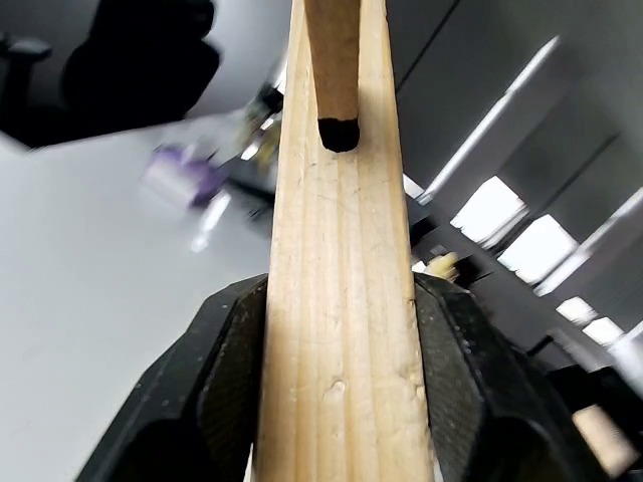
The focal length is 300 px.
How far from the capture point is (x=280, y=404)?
0.074m

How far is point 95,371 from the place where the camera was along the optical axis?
0.841ft

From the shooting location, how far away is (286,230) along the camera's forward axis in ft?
0.305

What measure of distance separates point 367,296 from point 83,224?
1.449 feet

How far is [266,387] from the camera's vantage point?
76mm

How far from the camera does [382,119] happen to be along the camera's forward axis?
0.103 meters

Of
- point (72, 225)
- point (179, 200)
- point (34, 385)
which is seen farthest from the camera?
point (179, 200)

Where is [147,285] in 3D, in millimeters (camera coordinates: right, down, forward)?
(-223, 30, 367)

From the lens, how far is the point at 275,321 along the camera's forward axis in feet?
0.268

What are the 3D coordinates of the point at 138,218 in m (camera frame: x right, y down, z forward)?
(-0.293, -0.064, 0.460)

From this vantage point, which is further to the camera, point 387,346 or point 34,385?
point 34,385

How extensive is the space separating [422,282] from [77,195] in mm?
511

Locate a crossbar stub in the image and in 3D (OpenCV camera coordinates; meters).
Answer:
(334, 59), at (0.000, -0.049, 0.075)

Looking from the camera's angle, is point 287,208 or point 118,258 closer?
point 287,208

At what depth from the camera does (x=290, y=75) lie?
113 millimetres

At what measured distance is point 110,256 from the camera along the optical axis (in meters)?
0.367

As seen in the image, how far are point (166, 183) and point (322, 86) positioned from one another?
0.578 m

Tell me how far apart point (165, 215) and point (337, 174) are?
50.1 centimetres
